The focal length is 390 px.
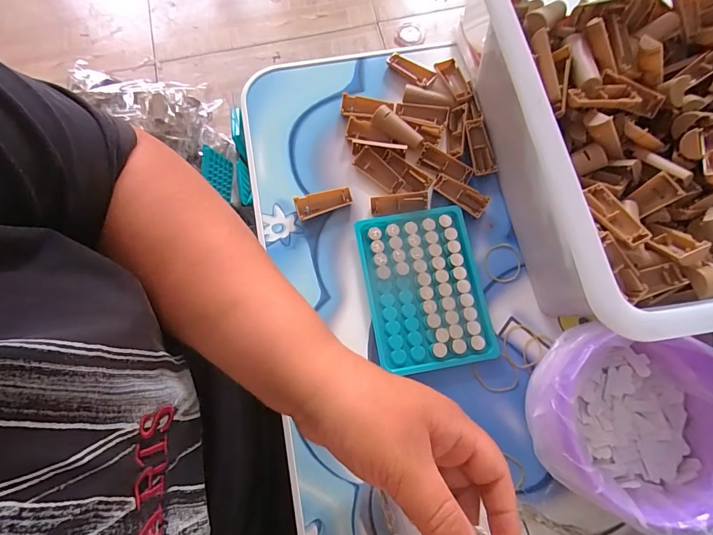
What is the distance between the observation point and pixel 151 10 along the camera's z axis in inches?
41.56

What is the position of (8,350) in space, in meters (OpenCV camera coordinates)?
(-0.131, 0.031, 0.146)

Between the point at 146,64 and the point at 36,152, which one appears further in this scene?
the point at 146,64

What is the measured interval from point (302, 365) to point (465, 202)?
0.217m

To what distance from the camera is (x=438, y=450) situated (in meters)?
0.204

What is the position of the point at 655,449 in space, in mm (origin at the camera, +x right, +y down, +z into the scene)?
(194, 118, 252)

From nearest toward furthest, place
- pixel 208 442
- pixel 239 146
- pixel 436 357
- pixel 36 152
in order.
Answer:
pixel 36 152 < pixel 436 357 < pixel 208 442 < pixel 239 146

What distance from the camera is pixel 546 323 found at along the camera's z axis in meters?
0.323

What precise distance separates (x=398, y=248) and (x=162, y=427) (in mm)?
211

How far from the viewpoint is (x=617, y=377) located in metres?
0.262

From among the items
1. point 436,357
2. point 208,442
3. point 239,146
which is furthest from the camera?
point 239,146

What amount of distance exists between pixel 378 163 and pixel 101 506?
29.7 cm

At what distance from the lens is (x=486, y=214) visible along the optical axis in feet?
1.123

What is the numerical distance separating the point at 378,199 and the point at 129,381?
0.749 feet

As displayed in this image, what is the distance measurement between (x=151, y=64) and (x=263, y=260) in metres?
1.048

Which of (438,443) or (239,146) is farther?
(239,146)

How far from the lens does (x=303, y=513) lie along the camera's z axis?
11.01 inches

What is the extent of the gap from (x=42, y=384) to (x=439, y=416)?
0.180 m

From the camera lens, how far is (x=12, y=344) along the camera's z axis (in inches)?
5.83

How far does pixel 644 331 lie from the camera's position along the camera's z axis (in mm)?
211

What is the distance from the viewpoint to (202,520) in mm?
220

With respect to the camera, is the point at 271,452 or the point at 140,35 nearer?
the point at 271,452

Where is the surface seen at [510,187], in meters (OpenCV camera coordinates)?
(0.133, -0.070, 0.337)
